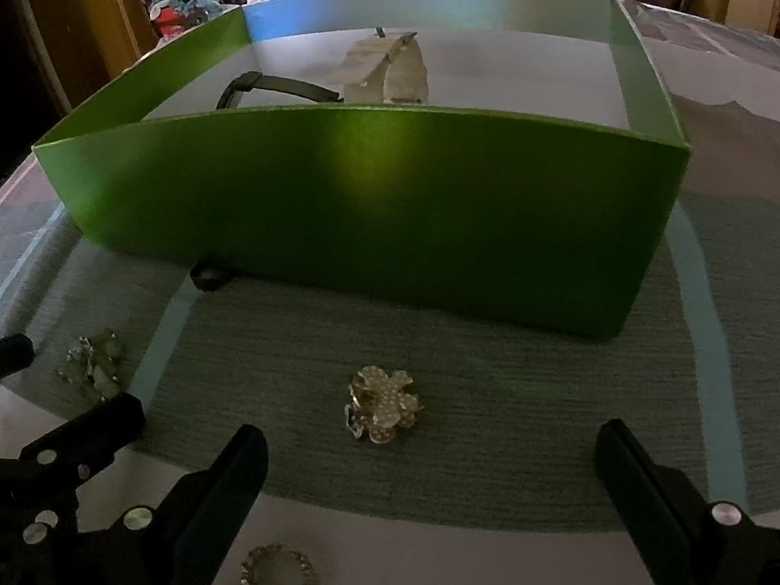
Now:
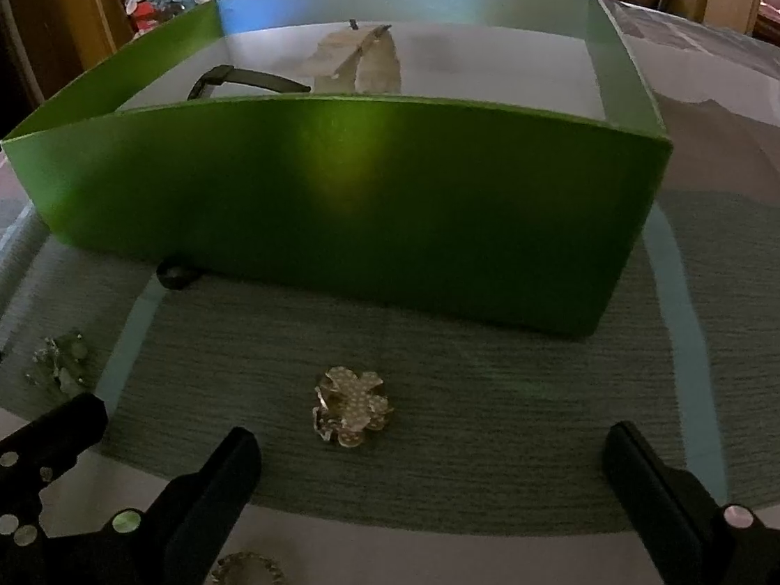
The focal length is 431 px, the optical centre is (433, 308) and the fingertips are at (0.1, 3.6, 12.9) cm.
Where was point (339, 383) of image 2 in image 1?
[371, 382]
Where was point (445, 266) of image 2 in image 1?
[477, 268]
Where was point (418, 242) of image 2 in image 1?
[451, 245]
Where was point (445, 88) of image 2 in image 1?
[472, 97]
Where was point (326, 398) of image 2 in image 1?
[359, 396]
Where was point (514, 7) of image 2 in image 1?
[537, 12]
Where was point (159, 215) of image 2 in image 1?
[195, 218]
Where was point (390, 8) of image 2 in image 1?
[416, 14]
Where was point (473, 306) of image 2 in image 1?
[502, 308]
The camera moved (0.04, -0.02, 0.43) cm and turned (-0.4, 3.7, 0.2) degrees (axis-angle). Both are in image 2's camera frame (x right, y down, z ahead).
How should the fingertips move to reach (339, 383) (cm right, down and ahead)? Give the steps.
Match in image 1: (371, 382)
Lens distortion: small
With the camera's turn undone = (371, 382) rotated by (0.4, -3.7, -0.2) degrees = (343, 380)
Parallax in x = 343 - 339 = 4 px, too small to triangulate
Depth by eye ≈ 11.8 cm
Right of the camera = (x - centre x) · depth / focal length = (339 - 433) · 11.8 / 431 = -2.6 cm
Down from the camera = (y - centre y) · depth / focal length = (383 - 308) · 11.8 / 431 = 2.1 cm
From the fingertips = (right, down, depth) - fingertips = (-2.6, 2.1, 11.8) - (0.1, 3.6, 12.9) = (-2.7, -1.5, -1.1) cm
Would closing now pinch that exact spot? maybe
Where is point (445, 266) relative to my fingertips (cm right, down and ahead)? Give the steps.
Match in image 1: (477, 268)
Lens distortion: small
With the camera's turn undone = (477, 268) rotated by (0.4, -3.7, -0.2) degrees = (449, 265)
Parallax in x = 449 - 445 = 4 px, too small to triangulate
Depth by eye ≈ 12.1 cm
Right of the camera = (x - centre x) · depth / focal length = (445 - 433) · 12.1 / 431 = 0.3 cm
Down from the camera = (y - centre y) · depth / focal length = (266 - 308) · 12.1 / 431 = -1.2 cm
From the fingertips = (right, down, depth) - fingertips = (0.3, -1.2, 12.1) - (0.1, 3.6, 12.9) = (0.2, -4.8, -0.8) cm
Would closing now pinch that exact spot? no
